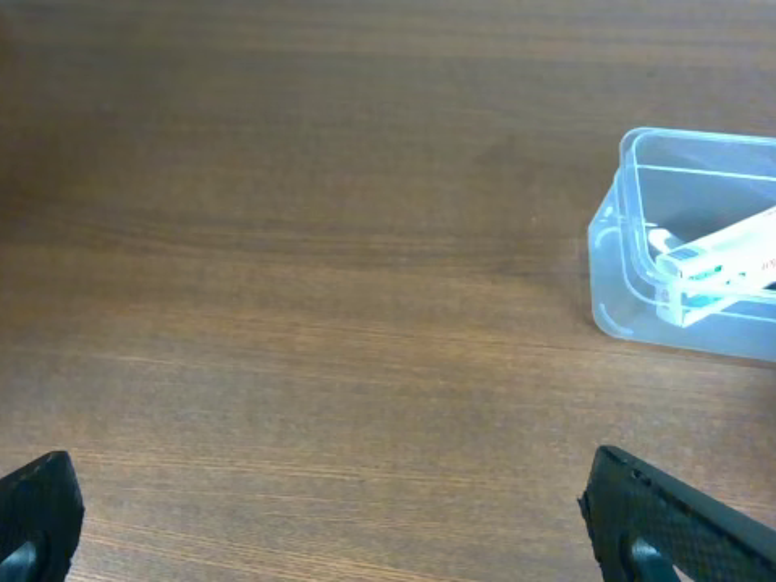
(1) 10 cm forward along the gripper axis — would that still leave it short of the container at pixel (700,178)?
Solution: yes
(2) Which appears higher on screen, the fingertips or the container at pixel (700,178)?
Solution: In the photo, the container at pixel (700,178) appears higher than the fingertips.
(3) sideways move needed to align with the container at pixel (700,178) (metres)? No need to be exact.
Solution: The side-to-side move that centers the gripper on the container at pixel (700,178) is 0.27 m to the right.
